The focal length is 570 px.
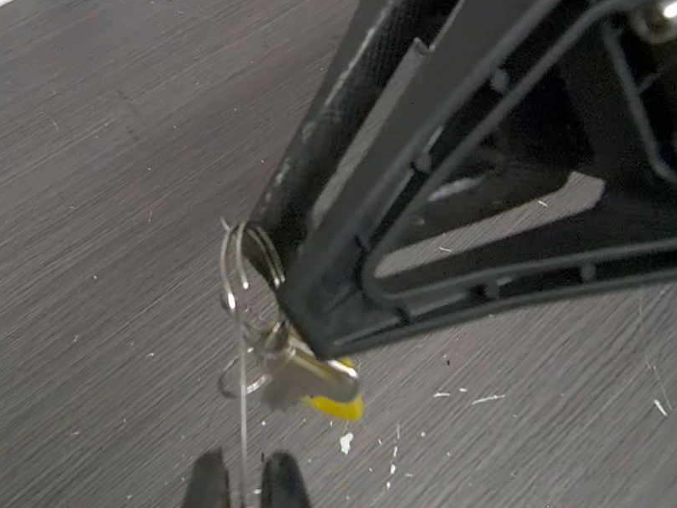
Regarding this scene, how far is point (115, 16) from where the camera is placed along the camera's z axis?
51.6 centimetres

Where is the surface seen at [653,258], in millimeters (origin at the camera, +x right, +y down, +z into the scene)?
(52, 0, 108)

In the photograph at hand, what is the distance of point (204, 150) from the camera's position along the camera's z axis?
445 millimetres

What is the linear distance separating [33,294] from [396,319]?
0.353 metres

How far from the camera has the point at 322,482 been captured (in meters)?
0.344

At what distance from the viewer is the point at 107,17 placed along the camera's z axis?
516mm

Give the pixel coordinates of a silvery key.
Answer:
[318,373]

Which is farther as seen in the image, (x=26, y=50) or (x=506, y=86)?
(x=26, y=50)

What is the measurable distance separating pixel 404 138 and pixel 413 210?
0.011 m

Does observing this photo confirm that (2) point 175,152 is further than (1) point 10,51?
No

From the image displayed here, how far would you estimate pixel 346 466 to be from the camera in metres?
0.349

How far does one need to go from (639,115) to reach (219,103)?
41.3 cm

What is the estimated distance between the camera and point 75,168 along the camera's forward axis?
42.8 cm

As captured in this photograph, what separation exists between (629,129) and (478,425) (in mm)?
290

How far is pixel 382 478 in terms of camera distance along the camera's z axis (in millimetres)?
349

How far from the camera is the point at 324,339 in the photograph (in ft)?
0.335

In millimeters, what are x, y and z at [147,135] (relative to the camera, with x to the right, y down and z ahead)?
(-161, -94, 449)

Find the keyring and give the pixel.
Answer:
[238,386]

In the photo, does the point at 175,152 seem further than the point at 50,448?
Yes
